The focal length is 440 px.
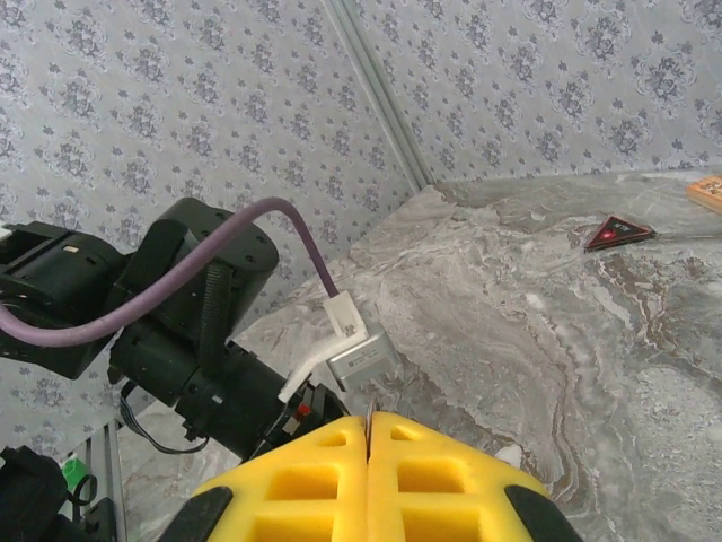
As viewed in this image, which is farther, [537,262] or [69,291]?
[537,262]

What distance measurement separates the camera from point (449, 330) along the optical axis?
0.479 meters

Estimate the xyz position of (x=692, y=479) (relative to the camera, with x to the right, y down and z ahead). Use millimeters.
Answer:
(191, 121, 254)

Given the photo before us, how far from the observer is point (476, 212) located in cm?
68.5

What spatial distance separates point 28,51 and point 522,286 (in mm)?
717

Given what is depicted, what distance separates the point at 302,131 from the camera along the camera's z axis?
817 millimetres

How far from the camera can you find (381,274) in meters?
0.669

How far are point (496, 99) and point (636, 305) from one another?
1.444 feet

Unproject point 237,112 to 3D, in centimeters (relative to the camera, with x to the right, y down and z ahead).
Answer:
(-21.4, -27.2, 75.1)

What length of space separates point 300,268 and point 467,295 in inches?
16.12

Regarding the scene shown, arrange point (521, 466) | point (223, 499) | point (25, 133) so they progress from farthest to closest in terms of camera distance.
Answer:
1. point (25, 133)
2. point (521, 466)
3. point (223, 499)

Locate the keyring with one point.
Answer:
(371,410)

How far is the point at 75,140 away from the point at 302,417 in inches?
23.76

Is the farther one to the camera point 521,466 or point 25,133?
point 25,133

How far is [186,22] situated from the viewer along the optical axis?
69.5cm

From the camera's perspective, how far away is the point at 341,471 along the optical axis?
2.72 inches

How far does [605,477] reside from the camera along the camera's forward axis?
27.7cm

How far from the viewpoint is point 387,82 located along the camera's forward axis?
2.827 feet
